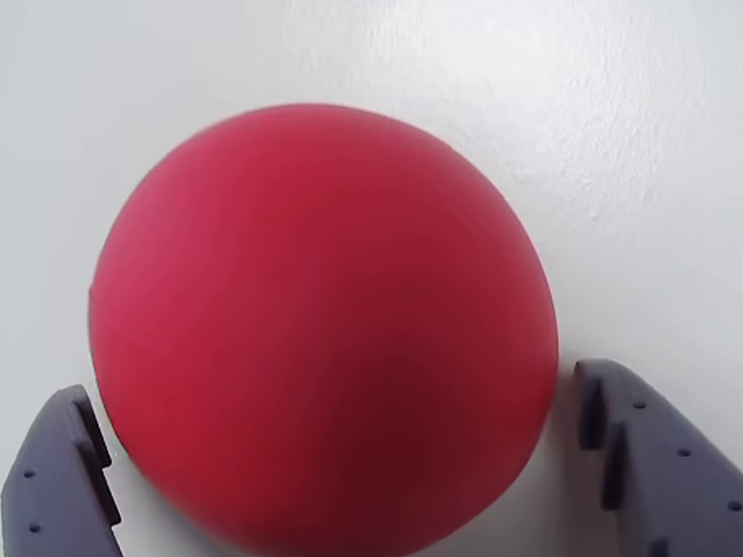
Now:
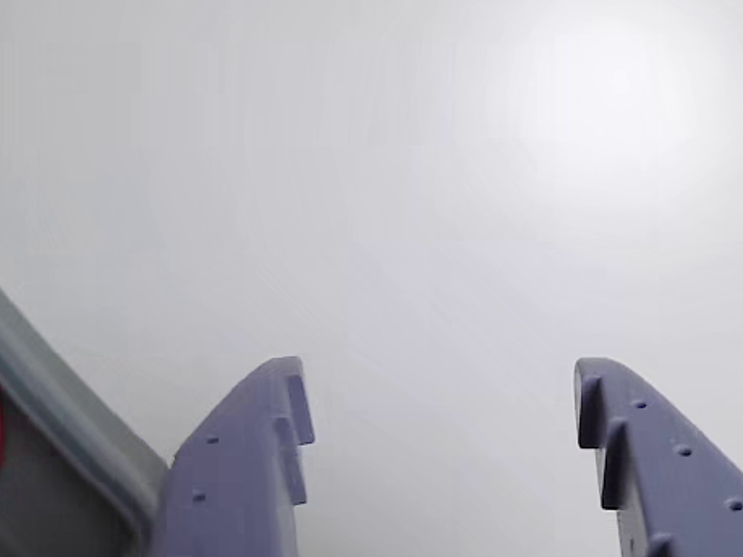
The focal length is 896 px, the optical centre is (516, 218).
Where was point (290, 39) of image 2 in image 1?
out of view
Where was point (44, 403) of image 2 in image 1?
out of view
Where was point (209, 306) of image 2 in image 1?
out of view
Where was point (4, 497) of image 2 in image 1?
out of view
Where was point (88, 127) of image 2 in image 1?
out of view
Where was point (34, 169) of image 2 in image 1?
out of view
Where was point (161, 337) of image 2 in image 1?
out of view
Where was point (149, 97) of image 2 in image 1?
out of view
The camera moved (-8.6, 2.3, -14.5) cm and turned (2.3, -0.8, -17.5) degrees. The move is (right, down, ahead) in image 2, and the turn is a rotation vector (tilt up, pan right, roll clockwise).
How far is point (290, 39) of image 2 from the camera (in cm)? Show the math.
In image 1: out of view, so can't triangulate
Depth by eye ≈ 28.9 cm
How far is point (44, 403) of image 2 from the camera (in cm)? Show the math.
In image 1: out of view, so can't triangulate
Depth by eye ≈ 22.5 cm
